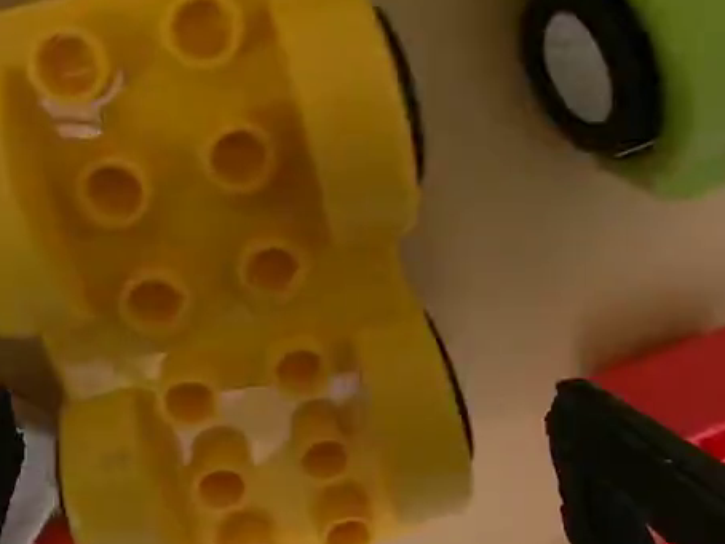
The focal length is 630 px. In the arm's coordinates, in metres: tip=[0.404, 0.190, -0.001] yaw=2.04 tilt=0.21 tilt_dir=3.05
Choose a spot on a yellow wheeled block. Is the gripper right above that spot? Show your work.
Yellow wheeled block: at (165, 185)
Spot straight below the gripper: (286, 417)
Gap right in the picture ≈ -0.015 m
Gap up in the picture ≈ 0.038 m
Picture right, in the arm's axes = (cos(yaw), sin(yaw)) = (cos(2.04), sin(2.04)) = (-0.452, 0.892)
Picture up, in the arm's axes = (-sin(yaw), cos(yaw)) = (-0.892, -0.452)
Move = gap right × picture right + gap up × picture up = -0.015 × (-0.452, 0.892) + 0.038 × (-0.892, -0.452) = (-0.027, -0.031) m
Target = tip + move = (0.404, 0.190) + (-0.027, -0.031) = (0.377, 0.159) m
Length of the move = √((-0.027)² + (-0.031)²) = 0.041 m
Lined up (within 0.02 m)? 0.041 ≥ 0.02, so no
